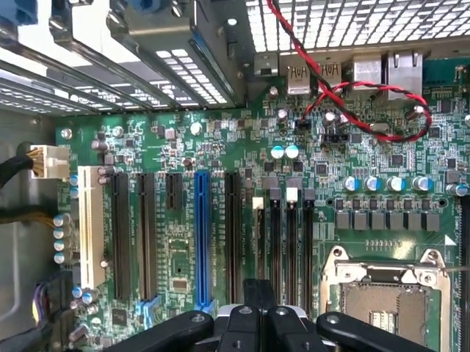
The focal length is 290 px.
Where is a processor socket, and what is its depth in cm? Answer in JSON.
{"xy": [384, 293], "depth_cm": 18.2}
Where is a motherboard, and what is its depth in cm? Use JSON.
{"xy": [183, 204], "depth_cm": 20.4}
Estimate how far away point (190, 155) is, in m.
0.20
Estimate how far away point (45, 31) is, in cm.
9.6
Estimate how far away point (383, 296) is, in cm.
18.3
